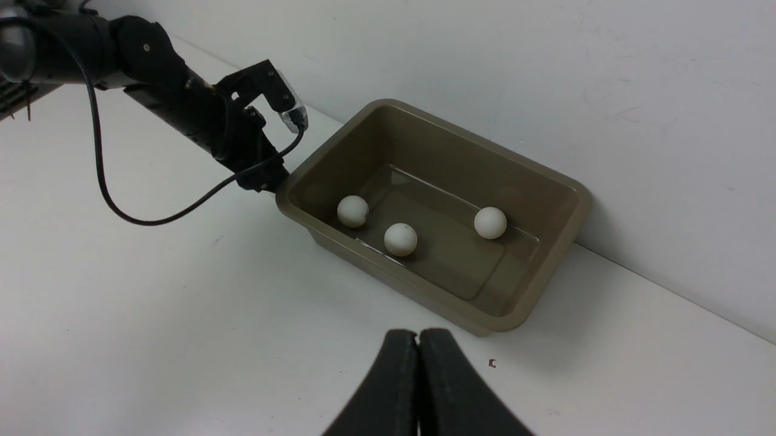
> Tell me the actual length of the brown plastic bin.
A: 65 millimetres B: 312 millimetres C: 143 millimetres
B
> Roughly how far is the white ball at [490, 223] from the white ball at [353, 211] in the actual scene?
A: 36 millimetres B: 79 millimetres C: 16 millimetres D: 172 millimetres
D
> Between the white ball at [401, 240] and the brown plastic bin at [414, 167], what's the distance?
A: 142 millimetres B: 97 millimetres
A
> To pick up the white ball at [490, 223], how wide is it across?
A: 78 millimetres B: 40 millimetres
B
